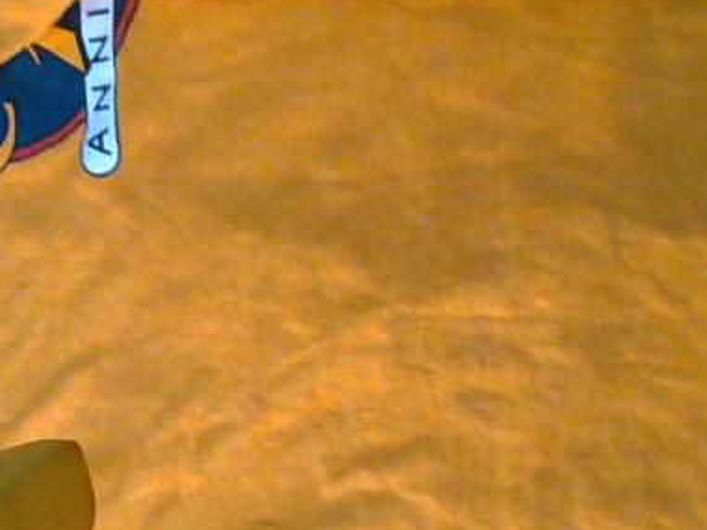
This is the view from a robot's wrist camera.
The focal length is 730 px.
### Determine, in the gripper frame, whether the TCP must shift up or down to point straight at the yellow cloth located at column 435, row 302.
Shift down.

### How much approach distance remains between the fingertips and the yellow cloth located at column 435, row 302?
Looks like 9.8 cm.

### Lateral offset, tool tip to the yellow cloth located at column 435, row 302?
Estimate: 0.7 cm to the right.

